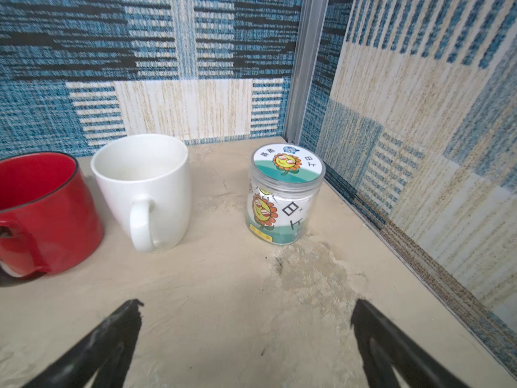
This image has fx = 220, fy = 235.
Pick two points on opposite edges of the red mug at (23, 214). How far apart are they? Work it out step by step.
Actual span ≈ 10.8 cm
Edge pixels: (3, 160), (45, 272)
Apparent span = √((45 - 3)² + (272 - 160)²) = 120 px
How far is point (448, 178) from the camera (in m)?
0.249
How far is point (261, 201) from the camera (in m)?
0.235
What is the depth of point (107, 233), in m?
0.259
